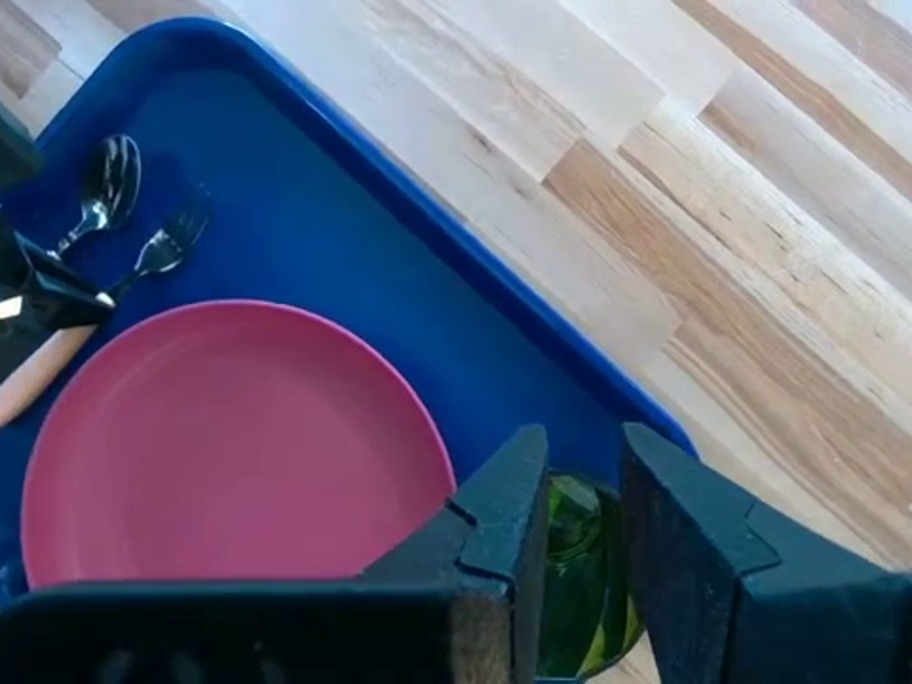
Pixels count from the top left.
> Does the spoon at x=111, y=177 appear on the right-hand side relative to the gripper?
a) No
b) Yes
a
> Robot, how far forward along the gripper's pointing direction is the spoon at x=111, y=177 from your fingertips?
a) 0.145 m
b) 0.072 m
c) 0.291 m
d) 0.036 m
c
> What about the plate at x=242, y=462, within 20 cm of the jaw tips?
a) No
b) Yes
a
